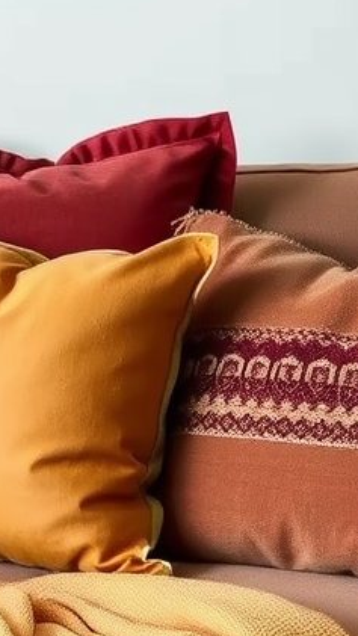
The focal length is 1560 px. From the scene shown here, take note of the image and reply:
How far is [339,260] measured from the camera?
210 centimetres

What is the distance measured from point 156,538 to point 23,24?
3.05ft

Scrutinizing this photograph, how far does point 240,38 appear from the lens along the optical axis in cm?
241

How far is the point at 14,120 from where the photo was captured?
236 cm

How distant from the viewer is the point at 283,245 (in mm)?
1954

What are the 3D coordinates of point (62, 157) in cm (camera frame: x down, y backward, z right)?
(-22, -215, -16)

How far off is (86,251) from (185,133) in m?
0.30

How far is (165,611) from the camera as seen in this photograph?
153 cm

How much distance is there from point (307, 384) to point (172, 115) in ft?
2.52

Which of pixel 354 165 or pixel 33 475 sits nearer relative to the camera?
pixel 33 475

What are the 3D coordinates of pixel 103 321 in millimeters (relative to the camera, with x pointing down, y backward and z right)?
(3, -1727, -83)

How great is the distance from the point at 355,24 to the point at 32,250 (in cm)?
77

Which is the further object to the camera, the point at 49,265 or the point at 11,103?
the point at 11,103

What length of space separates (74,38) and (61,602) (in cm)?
107

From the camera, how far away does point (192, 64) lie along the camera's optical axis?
240 cm

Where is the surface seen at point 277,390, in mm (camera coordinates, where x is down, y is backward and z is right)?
(82, -1770, 111)

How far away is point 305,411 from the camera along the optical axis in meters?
1.75

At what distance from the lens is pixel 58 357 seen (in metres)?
1.71

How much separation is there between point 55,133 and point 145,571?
35.1 inches

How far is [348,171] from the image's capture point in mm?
2177

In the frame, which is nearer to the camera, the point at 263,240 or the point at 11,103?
the point at 263,240
